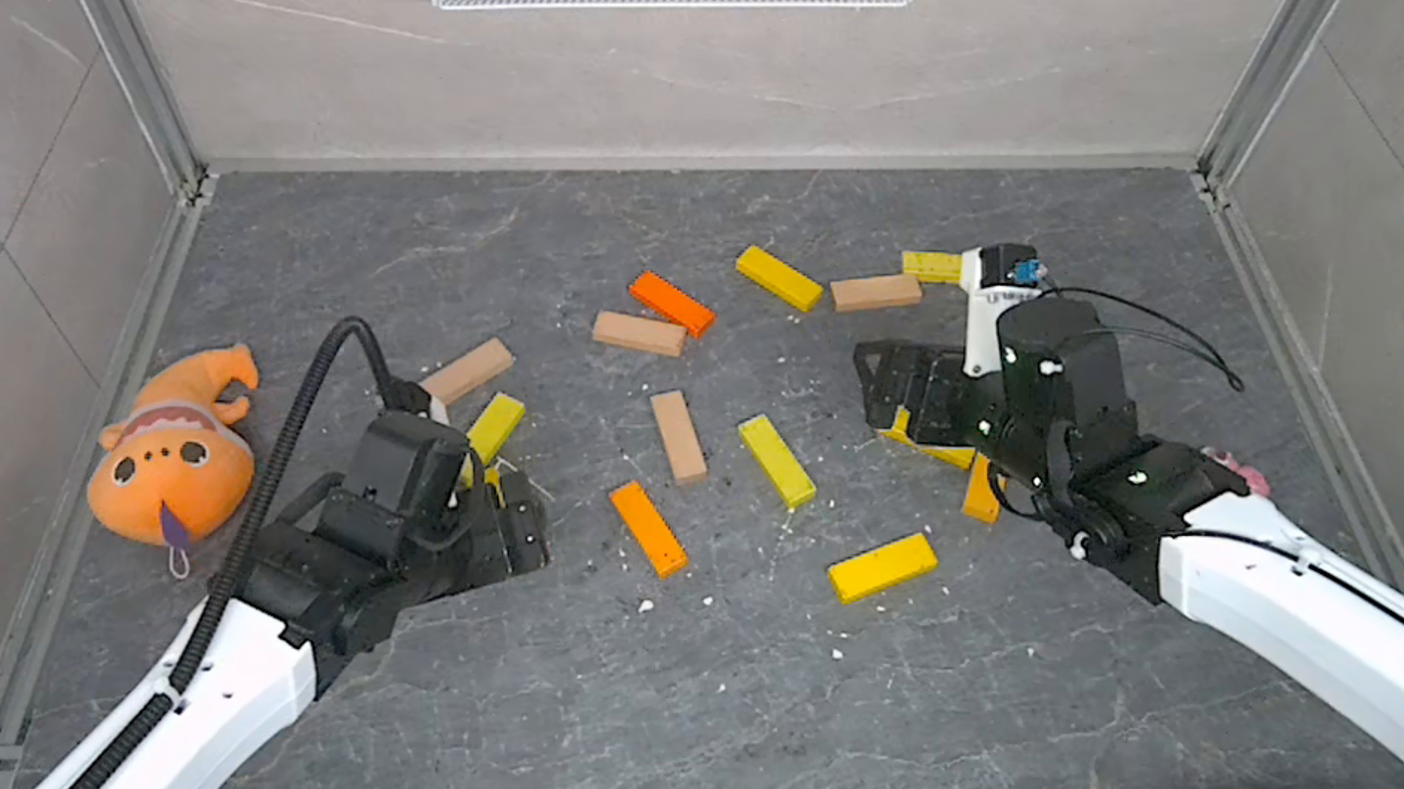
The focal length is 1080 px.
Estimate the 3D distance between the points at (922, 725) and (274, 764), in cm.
50.2
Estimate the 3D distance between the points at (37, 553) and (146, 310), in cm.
27.8
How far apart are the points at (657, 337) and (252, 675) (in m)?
0.606
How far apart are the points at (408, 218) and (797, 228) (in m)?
0.425
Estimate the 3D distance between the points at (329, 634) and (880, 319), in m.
0.685
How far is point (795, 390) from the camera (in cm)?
104.3
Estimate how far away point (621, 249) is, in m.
1.162
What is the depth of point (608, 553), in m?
0.940
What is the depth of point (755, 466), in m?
0.991
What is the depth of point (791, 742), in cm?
84.1
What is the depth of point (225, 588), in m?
0.537
